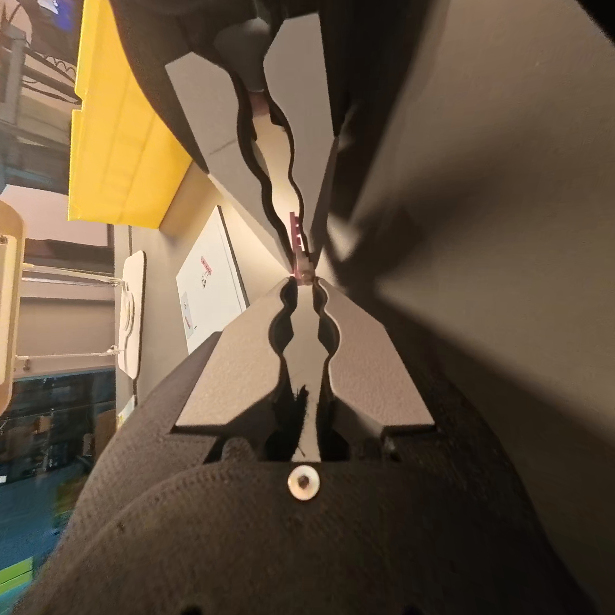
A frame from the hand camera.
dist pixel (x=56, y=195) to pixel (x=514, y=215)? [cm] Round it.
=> I'd say 563 cm.
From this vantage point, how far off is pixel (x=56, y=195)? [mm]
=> The depth is 3871 mm.
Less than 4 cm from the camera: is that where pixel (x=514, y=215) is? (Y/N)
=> N
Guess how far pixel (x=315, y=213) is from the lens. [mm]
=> 128 mm from the camera.
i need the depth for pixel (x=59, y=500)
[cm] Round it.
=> It's about 377 cm away.
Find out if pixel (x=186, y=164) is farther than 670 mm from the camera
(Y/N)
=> N
